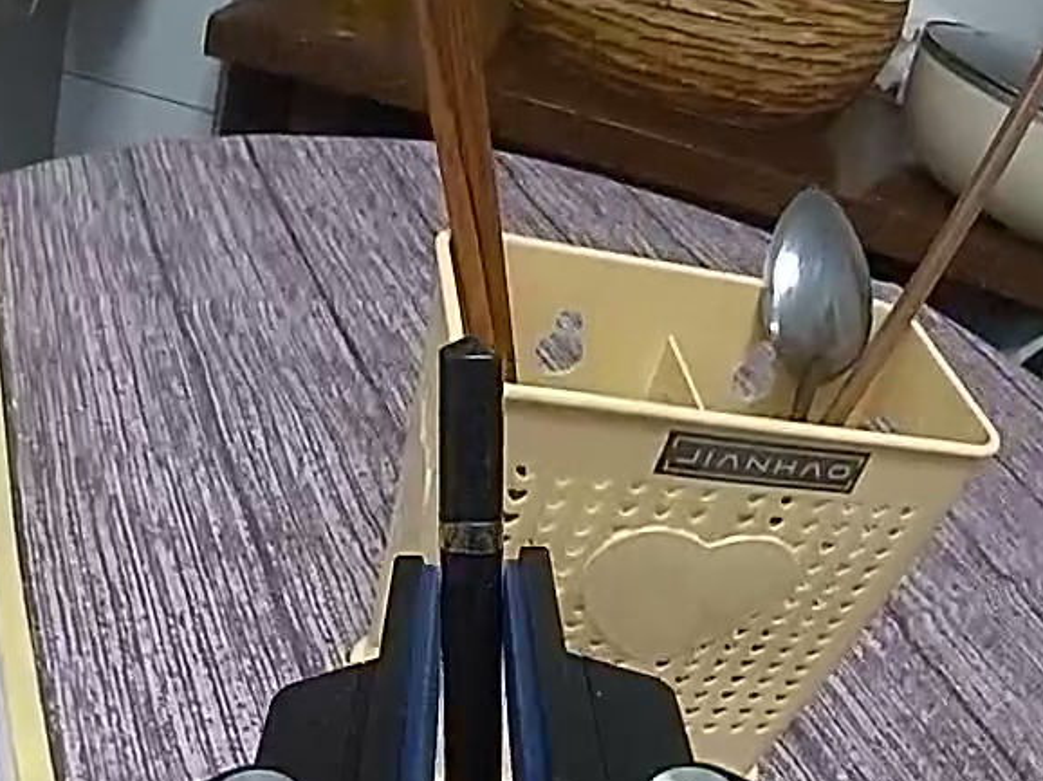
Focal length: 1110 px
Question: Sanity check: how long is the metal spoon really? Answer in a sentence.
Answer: My estimate is 5.9cm.

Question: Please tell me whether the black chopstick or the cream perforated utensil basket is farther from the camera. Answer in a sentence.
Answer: I think the cream perforated utensil basket.

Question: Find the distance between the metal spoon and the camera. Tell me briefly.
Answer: About 29.9cm from the camera.

